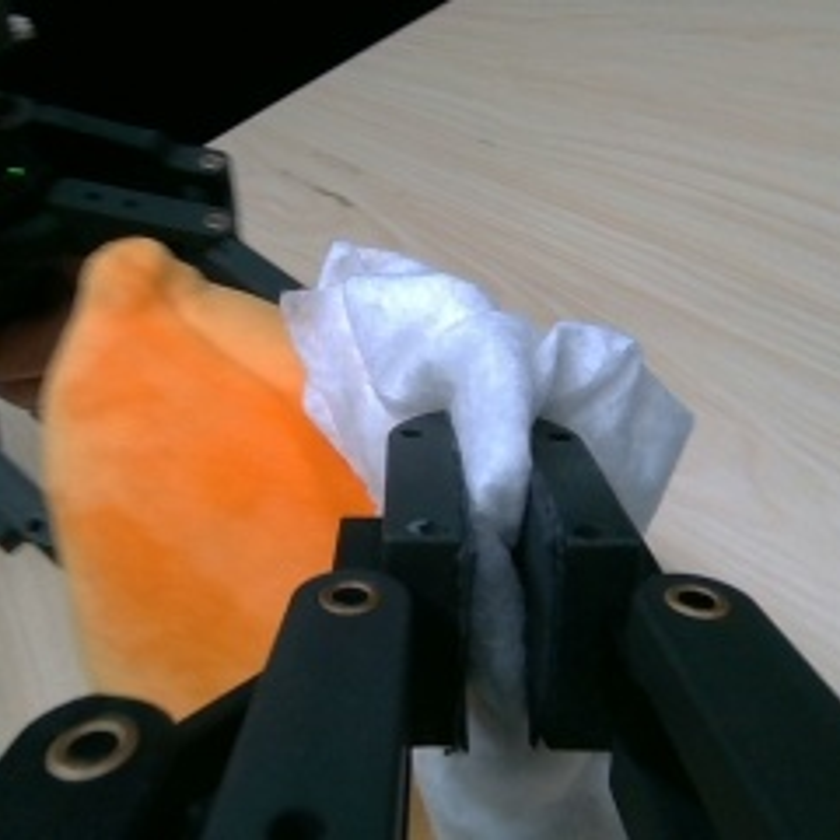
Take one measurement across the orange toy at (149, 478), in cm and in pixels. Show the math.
True size ≈ 4.1 cm
Endpoints: (55, 525), (300, 404)
Size in the image = √((300 - 55)² + (525 - 404)²) = 273 px
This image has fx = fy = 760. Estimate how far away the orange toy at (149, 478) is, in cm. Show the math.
Depth = focal length · true size / size in the image = 760 · 4.1 / 273 = 11.4 cm
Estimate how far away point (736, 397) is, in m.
0.247
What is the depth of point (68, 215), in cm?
19.5
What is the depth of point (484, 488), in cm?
8.9
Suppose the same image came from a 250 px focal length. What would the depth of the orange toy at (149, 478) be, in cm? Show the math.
Depth = focal length · true size / size in the image = 250 · 4.1 / 273 = 3.8 cm
